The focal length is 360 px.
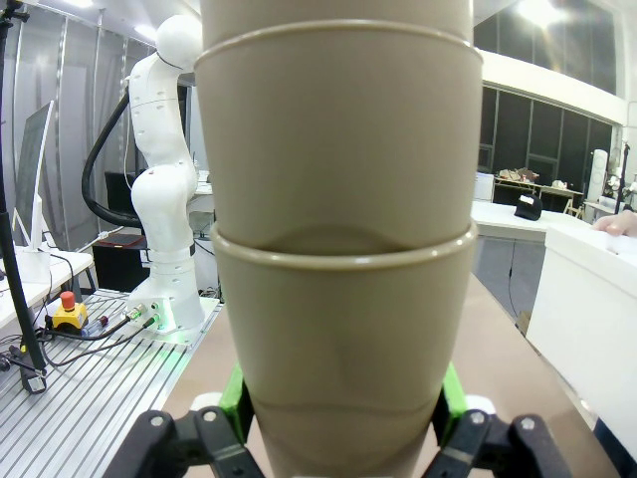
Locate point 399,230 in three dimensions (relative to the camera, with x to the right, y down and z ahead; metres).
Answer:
(0.017, -0.005, 0.073)

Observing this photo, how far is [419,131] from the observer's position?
0.065 meters

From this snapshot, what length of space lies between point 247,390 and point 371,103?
0.336 feet

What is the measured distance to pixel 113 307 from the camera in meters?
0.882

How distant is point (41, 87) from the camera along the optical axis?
7.988 ft

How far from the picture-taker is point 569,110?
5.329 meters

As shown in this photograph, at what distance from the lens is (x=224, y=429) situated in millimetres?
93

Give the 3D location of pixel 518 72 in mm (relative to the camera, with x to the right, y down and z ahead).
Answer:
(3616, -3276, 5088)

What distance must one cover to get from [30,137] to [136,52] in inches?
178.39

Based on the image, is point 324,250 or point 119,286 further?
point 119,286

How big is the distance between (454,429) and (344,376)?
4.7cm

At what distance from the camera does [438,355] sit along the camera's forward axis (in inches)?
3.70

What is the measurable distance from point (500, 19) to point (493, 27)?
0.236 metres

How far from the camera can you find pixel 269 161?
0.228 feet

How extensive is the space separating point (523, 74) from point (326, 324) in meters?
7.040

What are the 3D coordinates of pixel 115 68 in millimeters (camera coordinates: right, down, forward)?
(-2670, -2443, 3679)

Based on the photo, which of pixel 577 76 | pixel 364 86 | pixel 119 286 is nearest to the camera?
pixel 364 86

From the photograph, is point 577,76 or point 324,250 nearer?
point 324,250

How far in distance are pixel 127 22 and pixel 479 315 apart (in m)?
4.744

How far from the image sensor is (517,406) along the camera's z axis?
43.0cm

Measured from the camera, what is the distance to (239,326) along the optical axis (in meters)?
0.094

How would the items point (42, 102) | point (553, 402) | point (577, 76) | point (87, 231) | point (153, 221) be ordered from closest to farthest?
point (553, 402)
point (153, 221)
point (42, 102)
point (87, 231)
point (577, 76)

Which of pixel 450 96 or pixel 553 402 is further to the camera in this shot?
pixel 553 402
